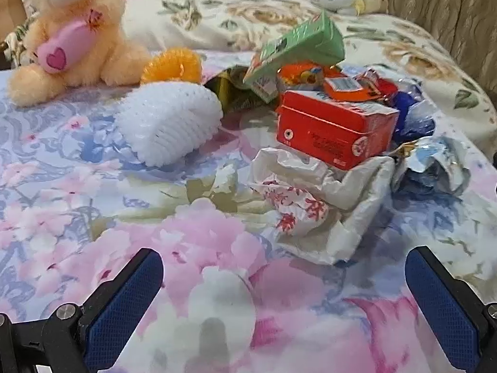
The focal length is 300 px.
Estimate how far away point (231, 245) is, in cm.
17.0
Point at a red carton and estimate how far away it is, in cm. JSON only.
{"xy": [342, 134], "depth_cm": 14.9}
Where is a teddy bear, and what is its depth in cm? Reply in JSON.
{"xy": [77, 43], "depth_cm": 25.0}
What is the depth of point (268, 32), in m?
0.538
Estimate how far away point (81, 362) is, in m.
0.044
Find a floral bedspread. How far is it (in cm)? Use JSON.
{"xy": [268, 360], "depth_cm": 11.8}
